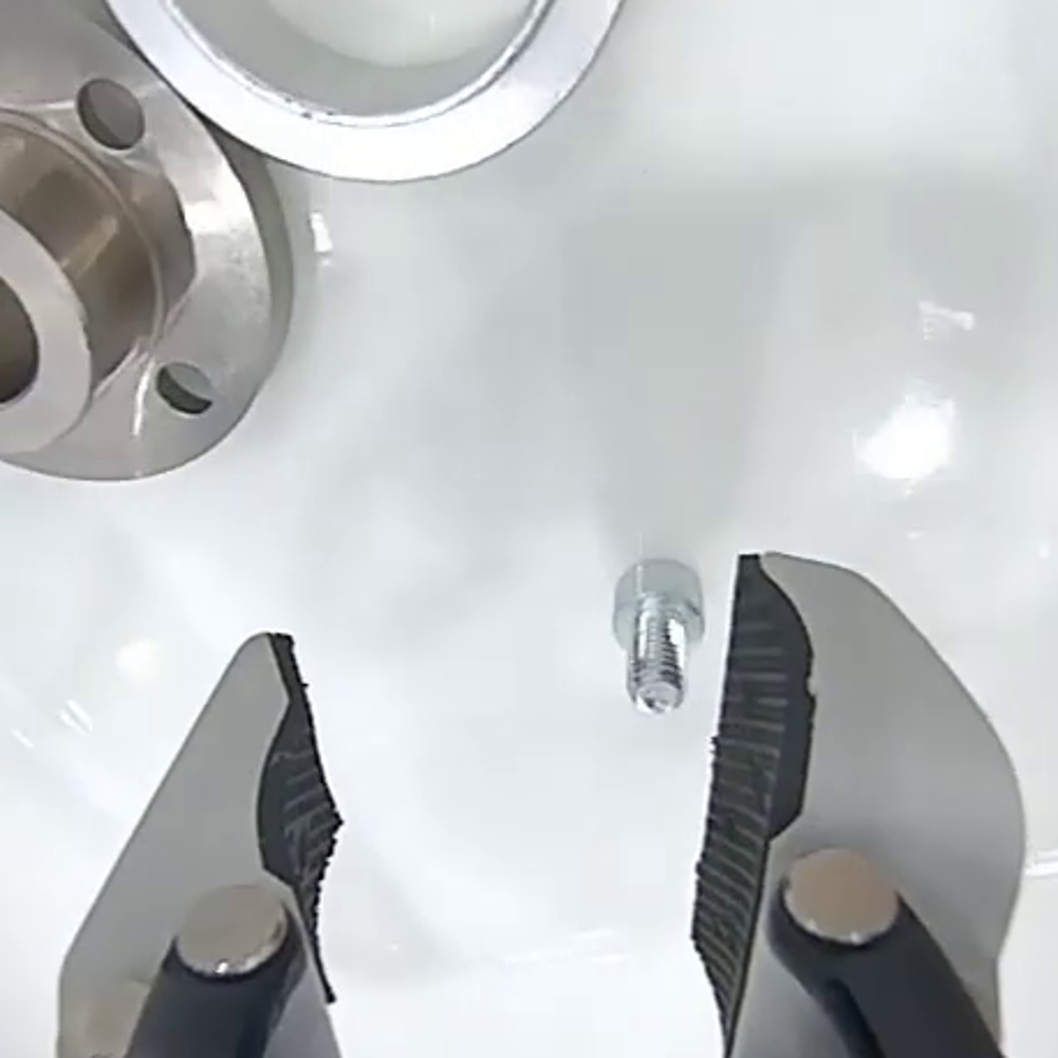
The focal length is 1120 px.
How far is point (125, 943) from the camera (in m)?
0.087
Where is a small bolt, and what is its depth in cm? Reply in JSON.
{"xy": [654, 631], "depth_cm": 15.7}
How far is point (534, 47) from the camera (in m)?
0.104
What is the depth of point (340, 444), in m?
0.147
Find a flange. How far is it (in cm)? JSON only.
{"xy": [19, 218], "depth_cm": 10.3}
